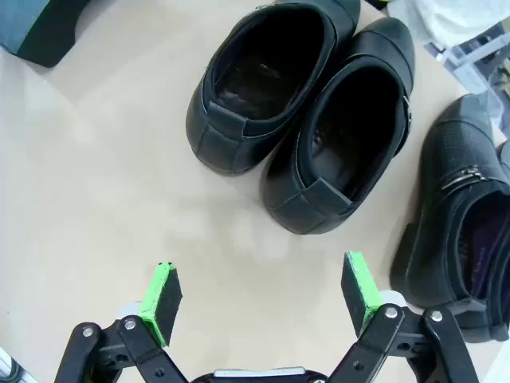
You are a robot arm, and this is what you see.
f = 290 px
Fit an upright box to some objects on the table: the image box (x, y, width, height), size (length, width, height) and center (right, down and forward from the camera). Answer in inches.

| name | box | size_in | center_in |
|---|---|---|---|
| black leather shoe | [263, 18, 151, 216] | [10.2, 2.7, 4.0] | [3.7, -3.2, 8.8] |

